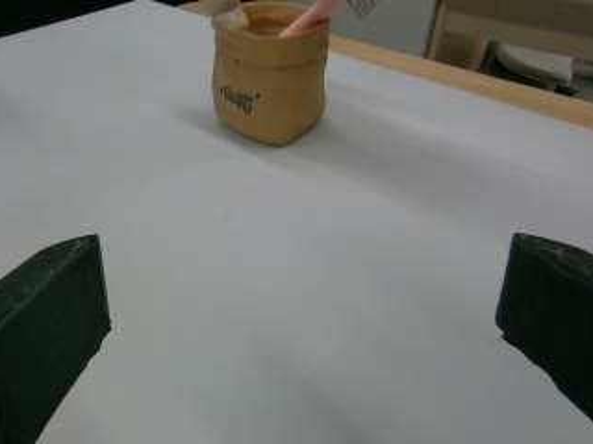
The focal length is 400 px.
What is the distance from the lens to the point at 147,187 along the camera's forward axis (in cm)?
25.3

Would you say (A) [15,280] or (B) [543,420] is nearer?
(A) [15,280]

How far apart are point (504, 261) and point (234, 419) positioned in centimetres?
15.6

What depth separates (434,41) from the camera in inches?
53.40

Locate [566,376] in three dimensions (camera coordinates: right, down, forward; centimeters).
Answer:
(5.1, 2.9, 8.0)

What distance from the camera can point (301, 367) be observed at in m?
0.169

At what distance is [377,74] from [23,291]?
37.3 cm

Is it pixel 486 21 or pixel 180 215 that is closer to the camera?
pixel 180 215

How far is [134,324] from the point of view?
0.592 feet

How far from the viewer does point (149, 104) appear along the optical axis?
33.6 cm

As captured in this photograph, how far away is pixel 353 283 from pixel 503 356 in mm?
70

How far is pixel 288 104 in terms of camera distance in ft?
0.878

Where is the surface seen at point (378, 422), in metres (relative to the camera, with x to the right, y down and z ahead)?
(0.031, 0.076, 0.154)

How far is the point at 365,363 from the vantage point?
17.2cm

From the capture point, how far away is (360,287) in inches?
7.89

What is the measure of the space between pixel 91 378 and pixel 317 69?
0.222 meters

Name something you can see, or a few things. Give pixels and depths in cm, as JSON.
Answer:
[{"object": "whole pot", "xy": [271, 84], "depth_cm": 25.6}]

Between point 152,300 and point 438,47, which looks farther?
point 438,47
